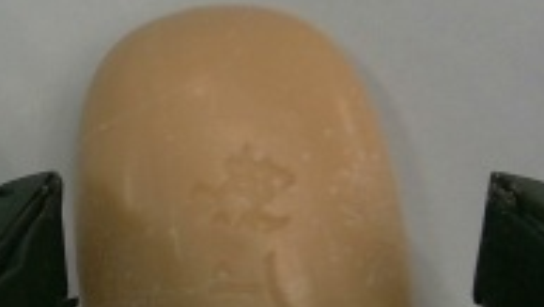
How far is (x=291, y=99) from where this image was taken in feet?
0.311

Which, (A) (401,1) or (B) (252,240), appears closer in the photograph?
(B) (252,240)

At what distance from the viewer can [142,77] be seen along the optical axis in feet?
0.307

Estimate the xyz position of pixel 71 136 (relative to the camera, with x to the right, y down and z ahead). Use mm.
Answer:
(-43, -4, 127)

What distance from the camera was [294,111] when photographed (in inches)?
3.70

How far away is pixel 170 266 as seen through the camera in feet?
0.280

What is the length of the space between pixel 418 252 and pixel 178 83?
67 mm

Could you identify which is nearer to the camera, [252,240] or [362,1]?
[252,240]

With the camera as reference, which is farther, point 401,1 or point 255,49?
point 401,1

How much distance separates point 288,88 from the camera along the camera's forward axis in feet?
0.314

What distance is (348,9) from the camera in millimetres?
140

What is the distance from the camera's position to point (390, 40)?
14.0 cm

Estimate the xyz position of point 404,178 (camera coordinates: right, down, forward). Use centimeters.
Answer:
(2.8, 0.6, 13.4)

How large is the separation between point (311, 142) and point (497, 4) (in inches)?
2.98

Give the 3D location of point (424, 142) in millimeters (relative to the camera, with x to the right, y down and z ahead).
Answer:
(33, -2, 136)

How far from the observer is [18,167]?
124 millimetres

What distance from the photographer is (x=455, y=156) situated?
5.37 inches

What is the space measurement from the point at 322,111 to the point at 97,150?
3.5cm

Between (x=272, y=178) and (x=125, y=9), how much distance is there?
0.066 metres
